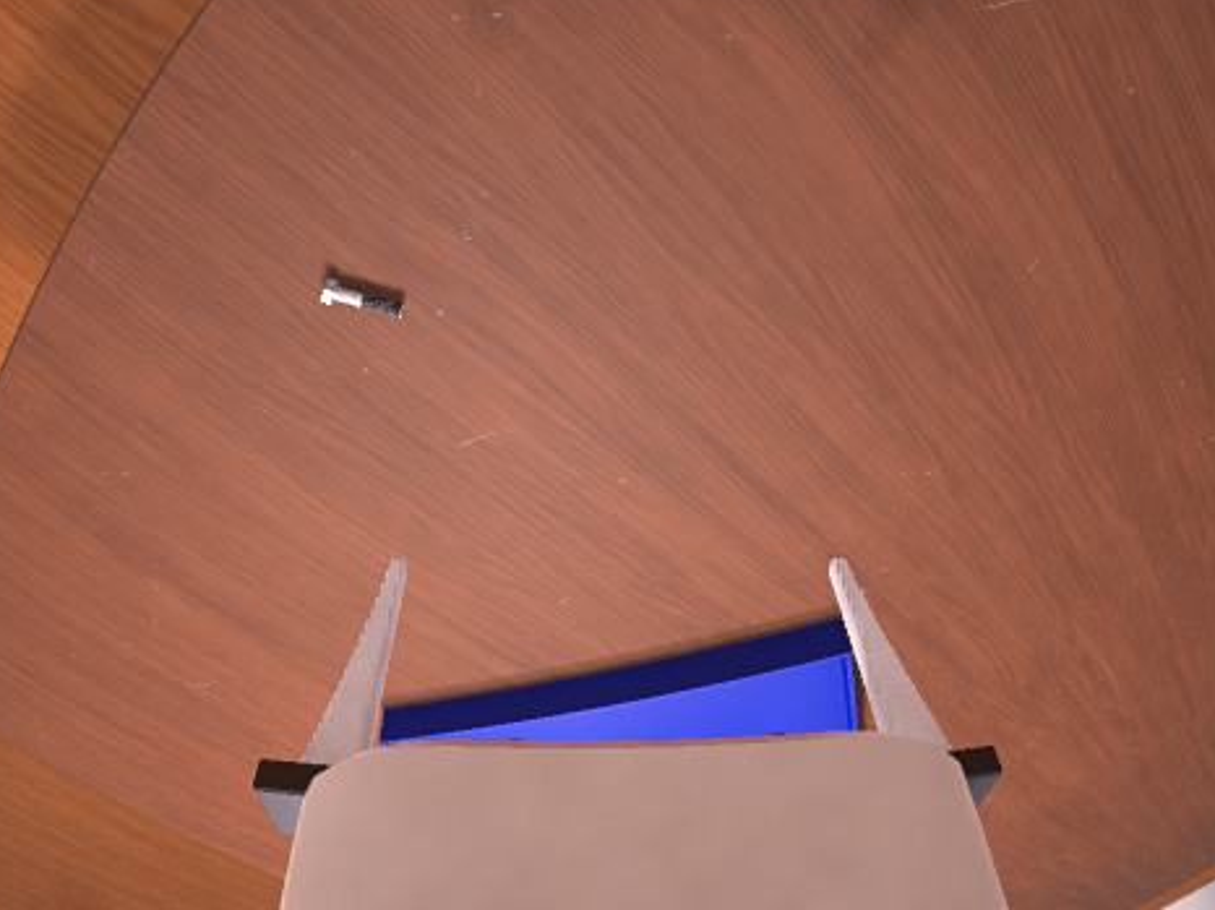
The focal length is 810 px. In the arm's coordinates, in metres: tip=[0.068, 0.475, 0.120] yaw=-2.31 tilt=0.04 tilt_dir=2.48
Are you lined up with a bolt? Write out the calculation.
Bolt: at (358, 298)
Where the gripper would land: (602, 295)
Offset right in the image ≈ -0.077 m
Offset up in the image ≈ 0.003 m
Image right, in the arm's axes = (cos(yaw), sin(yaw)) = (cos(-2.31), sin(-2.31)) = (-0.674, -0.739)
Image up, in the arm's axes = (-sin(yaw), cos(yaw)) = (0.739, -0.674)
Move = offset right · image right + offset up · image up = -0.077 · (-0.674, -0.739) + 0.003 · (0.739, -0.674) = (0.054, 0.055) m
Goal = tip + move = (0.068, 0.475) + (0.054, 0.055) = (0.122, 0.530) m
Distance to move = √(0.054² + 0.055²) = 0.077 m
Lined up (within 0.02 m)? 0.077 ≥ 0.02, so no
